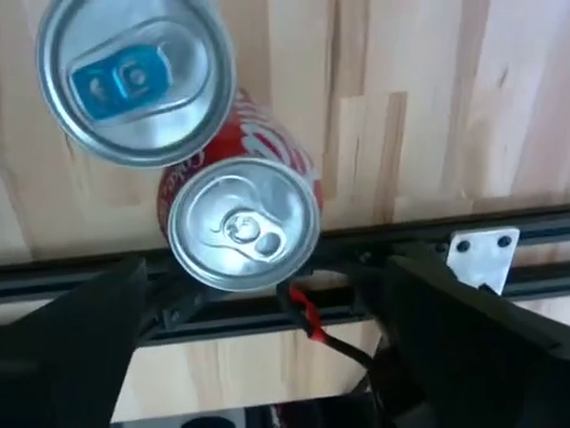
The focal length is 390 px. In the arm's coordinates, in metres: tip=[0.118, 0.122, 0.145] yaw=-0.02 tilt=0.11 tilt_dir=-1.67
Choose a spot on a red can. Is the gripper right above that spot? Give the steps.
Red can: at (241, 220)
Where the gripper would land: (266, 225)
Offset right in the picture ~ -0.009 m
Offset up in the picture ~ 0.002 m
Picture right, in the arm's axes = (cos(yaw), sin(yaw)) = (cos(-0.02), sin(-0.02)) = (1.000, -0.020)
Picture up, in the arm's axes = (-sin(yaw), cos(yaw)) = (0.020, 1.000)
Move = offset right * picture right + offset up * picture up = -0.009 * (1.000, -0.020) + 0.002 * (0.020, 1.000) = (-0.009, 0.002) m
Goal = tip + move = (0.118, 0.122) + (-0.009, 0.002) = (0.109, 0.124) m
Length of the move = sqrt((-0.009)**2 + 0.002**2) = 0.009 m
Lined up (within 0.02 m)? 0.009 < 0.02, so yes
